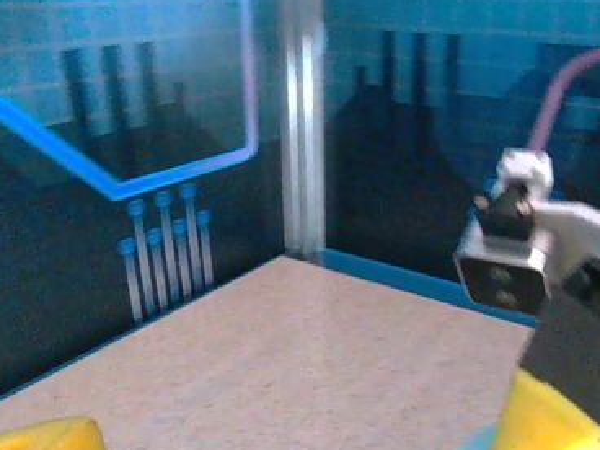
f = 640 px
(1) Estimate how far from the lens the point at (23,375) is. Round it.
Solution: 64 centimetres
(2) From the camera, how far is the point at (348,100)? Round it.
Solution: 82 centimetres
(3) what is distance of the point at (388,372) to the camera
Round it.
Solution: 61 centimetres
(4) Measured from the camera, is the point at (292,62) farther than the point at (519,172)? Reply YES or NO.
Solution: YES
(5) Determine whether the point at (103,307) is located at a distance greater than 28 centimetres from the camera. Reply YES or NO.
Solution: YES
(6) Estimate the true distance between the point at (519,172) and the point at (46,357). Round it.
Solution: 54 centimetres
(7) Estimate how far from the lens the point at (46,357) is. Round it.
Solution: 66 centimetres
